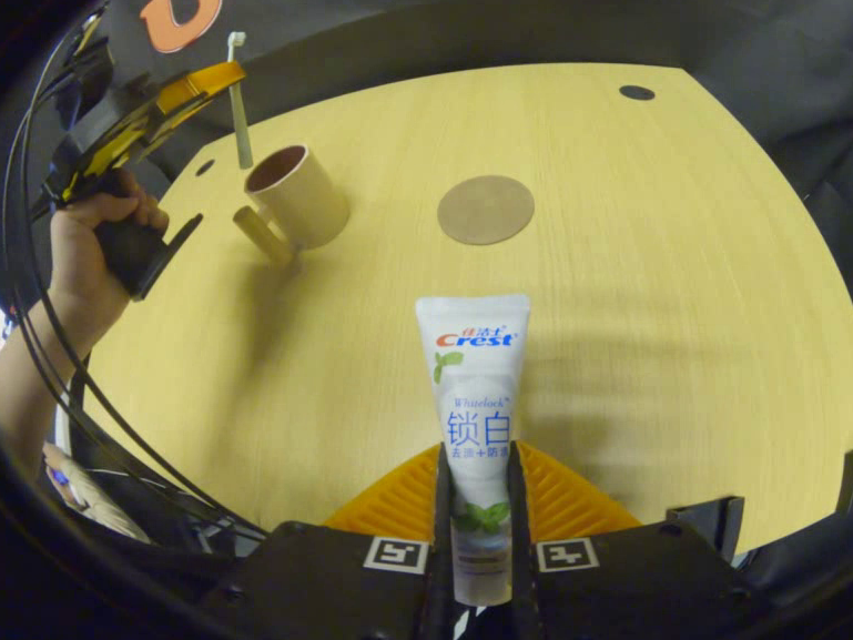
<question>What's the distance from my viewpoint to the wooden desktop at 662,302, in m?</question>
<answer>Around 0.262 m.</answer>
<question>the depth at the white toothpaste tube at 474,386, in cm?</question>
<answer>Around 13.5 cm.</answer>
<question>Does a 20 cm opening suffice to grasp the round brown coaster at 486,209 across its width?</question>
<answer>Yes.</answer>
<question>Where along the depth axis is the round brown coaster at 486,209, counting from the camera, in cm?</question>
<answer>Around 33.6 cm.</answer>
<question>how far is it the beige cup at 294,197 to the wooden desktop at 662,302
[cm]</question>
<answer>Around 34.1 cm.</answer>
